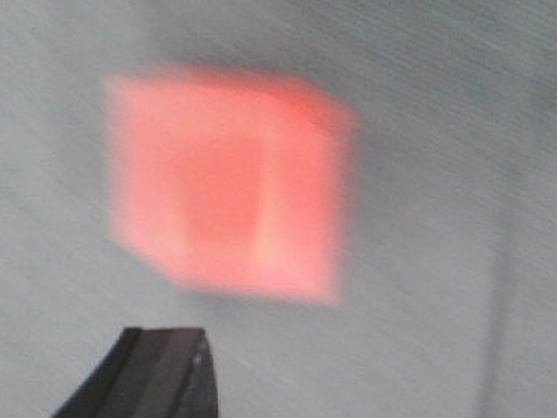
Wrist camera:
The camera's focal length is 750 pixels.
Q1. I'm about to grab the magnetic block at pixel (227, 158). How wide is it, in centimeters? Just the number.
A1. 5.7

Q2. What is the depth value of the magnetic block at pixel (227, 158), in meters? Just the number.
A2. 0.141

